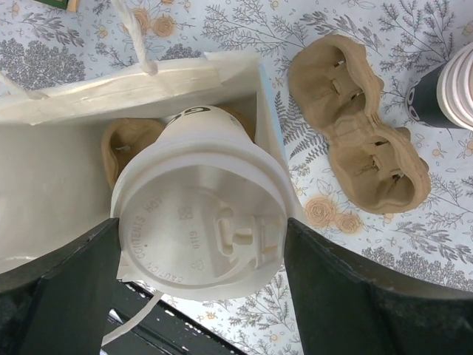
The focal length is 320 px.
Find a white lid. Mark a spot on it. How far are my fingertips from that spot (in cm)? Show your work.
Where the fingertips would meet: pixel (201, 220), depth ≈ 14.9 cm
White lid: pixel (203, 225), depth ≈ 13.9 cm
Forward = object depth - fingertip depth = 13.9 - 14.9 = -1.0 cm
Right of the fingertips ≈ 0.1 cm
Down from the fingertips ≈ 0.1 cm
Distance = √(forward² + right² + down²) = √((-1.0)² + 0.1² + 0.1²) = 1.0 cm
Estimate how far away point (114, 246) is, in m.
0.130
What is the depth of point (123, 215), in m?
0.137
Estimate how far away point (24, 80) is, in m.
0.484
